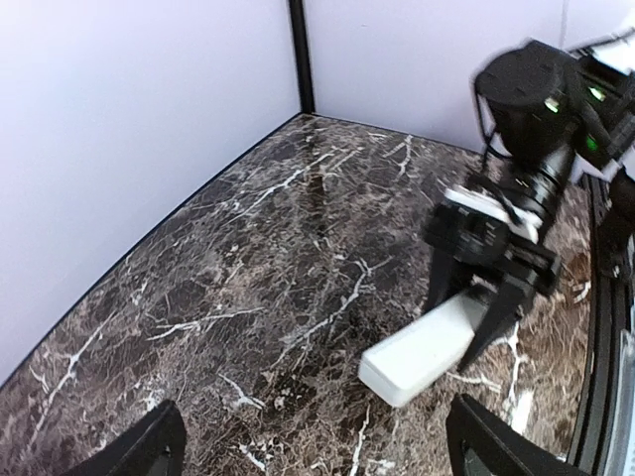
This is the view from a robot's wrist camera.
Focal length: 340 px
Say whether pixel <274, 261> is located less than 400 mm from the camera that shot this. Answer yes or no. no
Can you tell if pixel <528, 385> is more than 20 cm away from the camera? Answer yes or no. yes
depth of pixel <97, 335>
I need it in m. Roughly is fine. about 0.43 m
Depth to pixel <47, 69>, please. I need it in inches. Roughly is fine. about 13 in
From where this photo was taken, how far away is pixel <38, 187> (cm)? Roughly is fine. about 39 cm
